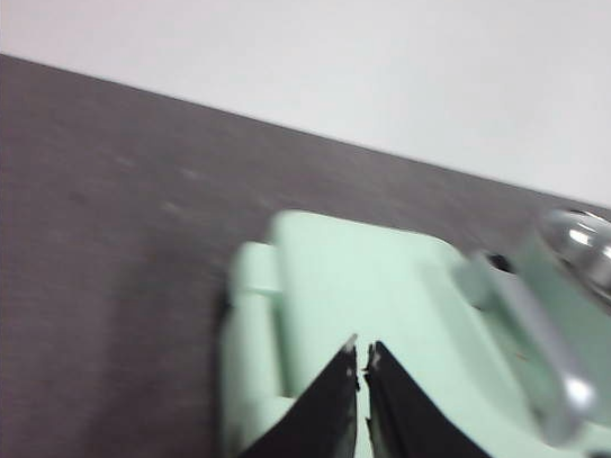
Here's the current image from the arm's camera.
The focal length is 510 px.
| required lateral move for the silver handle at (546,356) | Right |
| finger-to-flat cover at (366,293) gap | 20.9 cm |
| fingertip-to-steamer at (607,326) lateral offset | Right 15.6 cm |
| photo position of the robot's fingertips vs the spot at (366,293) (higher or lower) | Lower |
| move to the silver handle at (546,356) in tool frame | Right 10.3 cm, down 9.4 cm, forward 14.4 cm |
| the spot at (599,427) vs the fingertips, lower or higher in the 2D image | Lower |
